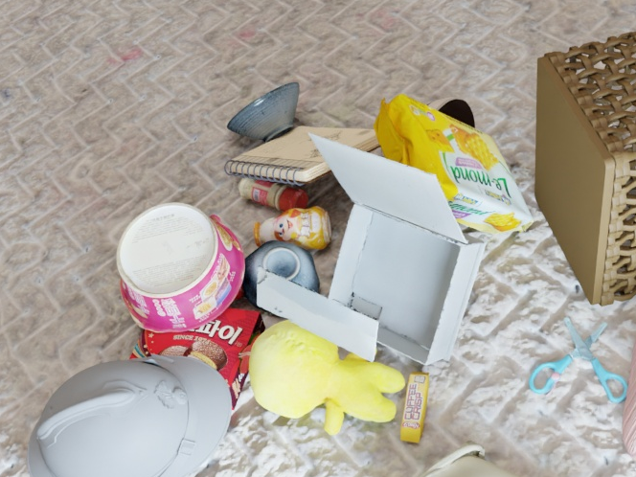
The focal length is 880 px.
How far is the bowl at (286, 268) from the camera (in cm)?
118.9
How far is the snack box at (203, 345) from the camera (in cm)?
116.3
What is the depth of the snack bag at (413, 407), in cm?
105.3
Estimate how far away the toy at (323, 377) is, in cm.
107.3
